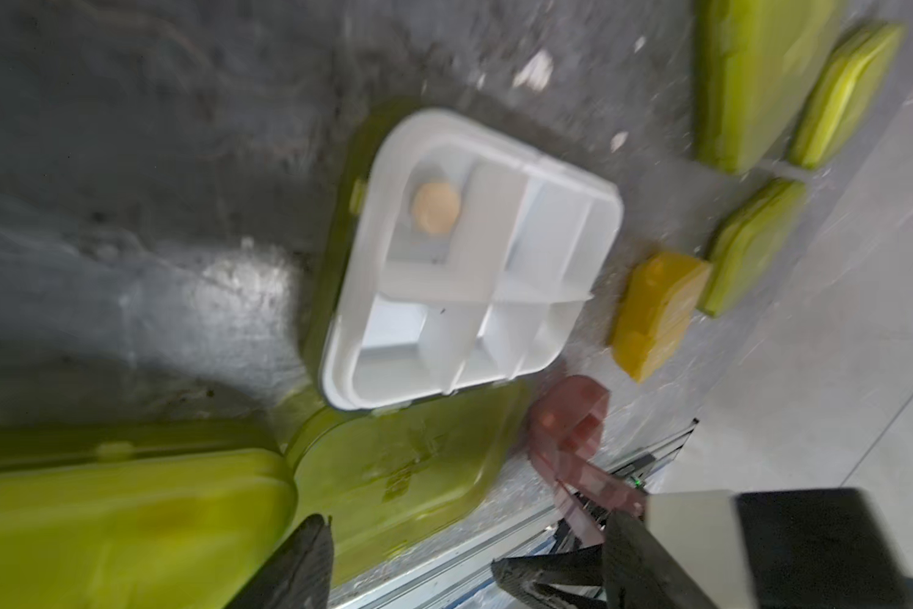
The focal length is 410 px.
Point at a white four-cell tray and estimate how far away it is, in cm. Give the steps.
Pixel: (458, 311)
Opposite edges: (409, 401), (517, 142)
Size in the image = √((517 − 409)² + (401 − 142)²) = 281 px
Real size ≈ 6.2 cm
Distance = focal length × real size / size in the image = 410 × 6.2 / 281 = 9.0 cm
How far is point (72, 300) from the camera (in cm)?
6.4
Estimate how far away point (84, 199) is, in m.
0.060
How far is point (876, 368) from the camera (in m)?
0.535
